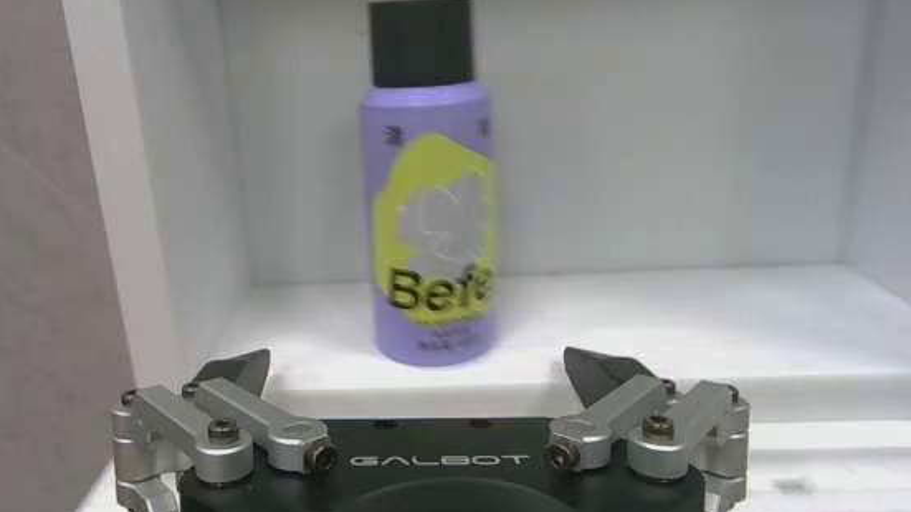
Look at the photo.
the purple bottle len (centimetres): 12
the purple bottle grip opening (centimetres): 4
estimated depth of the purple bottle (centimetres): 20
